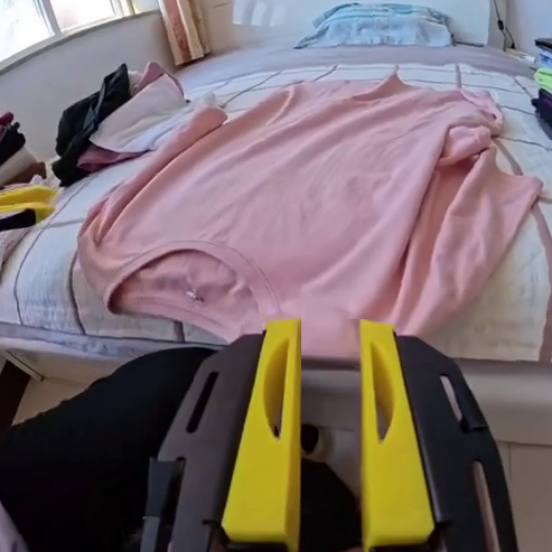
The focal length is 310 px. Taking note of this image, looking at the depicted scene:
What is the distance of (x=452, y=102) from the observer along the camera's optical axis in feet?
1.75

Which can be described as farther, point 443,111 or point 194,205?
point 443,111

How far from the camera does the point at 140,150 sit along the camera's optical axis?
0.61 metres

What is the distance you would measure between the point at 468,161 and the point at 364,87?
0.48 meters

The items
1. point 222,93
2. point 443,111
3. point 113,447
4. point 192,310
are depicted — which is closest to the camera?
point 113,447

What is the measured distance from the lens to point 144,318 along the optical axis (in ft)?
1.21

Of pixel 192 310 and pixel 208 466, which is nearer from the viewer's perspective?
pixel 208 466

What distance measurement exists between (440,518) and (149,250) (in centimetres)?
36.5

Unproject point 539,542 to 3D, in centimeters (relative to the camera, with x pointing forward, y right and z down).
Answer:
(36.5, 60.4, 58.3)

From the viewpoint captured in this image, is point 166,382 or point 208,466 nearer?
point 208,466

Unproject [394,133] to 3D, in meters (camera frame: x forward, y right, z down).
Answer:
(0.424, 0.159, -0.214)

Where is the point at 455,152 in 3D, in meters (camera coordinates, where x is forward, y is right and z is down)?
(0.293, 0.178, -0.141)

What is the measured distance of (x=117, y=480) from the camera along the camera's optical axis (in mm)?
238

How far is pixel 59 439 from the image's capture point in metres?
0.24

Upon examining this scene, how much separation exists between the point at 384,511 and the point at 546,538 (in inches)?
34.00

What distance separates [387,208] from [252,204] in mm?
143

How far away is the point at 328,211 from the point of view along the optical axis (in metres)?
0.31

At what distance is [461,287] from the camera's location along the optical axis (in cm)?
23.8

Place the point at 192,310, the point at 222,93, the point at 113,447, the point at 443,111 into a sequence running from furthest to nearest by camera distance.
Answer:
the point at 222,93 > the point at 443,111 > the point at 192,310 > the point at 113,447

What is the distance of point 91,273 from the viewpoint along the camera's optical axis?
38.0 centimetres

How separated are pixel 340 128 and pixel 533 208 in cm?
29.5

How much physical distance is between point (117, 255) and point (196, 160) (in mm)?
187

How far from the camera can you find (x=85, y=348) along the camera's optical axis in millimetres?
442
